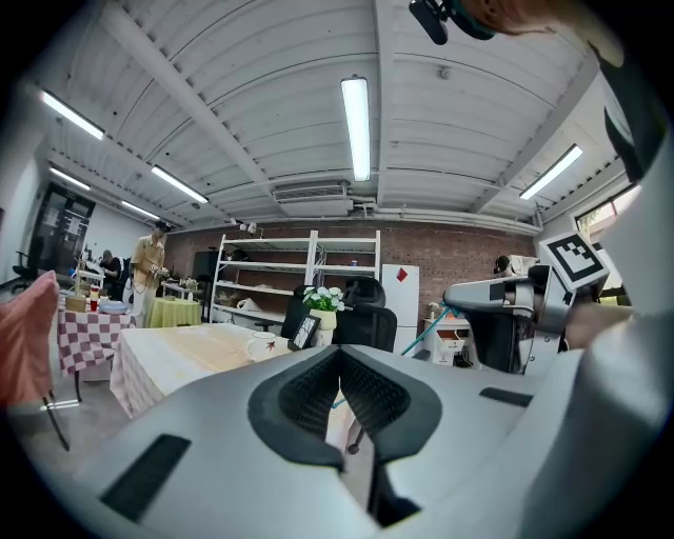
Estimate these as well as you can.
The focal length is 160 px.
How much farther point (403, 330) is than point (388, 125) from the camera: 0.7 metres.
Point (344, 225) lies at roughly 3.0 metres from the camera.
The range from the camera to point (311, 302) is 0.7 metres.
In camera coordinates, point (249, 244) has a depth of 2.8 metres.
